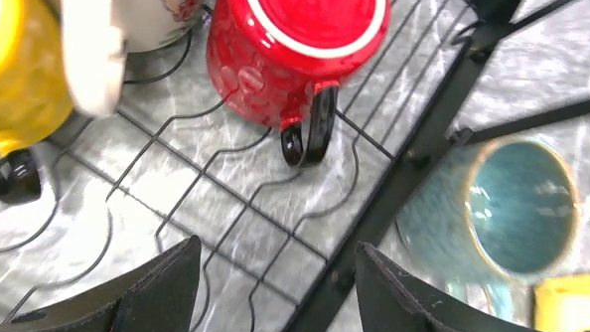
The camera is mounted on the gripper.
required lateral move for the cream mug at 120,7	Left
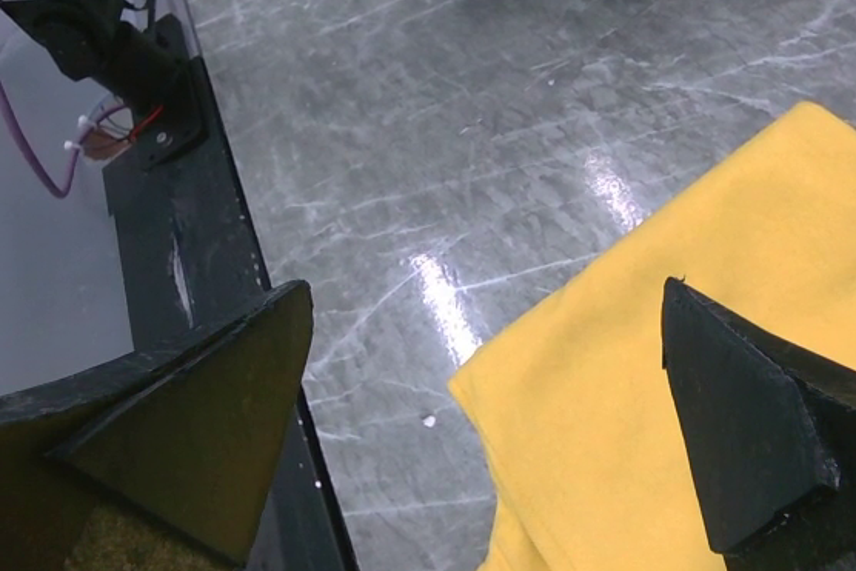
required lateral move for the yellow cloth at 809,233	Right
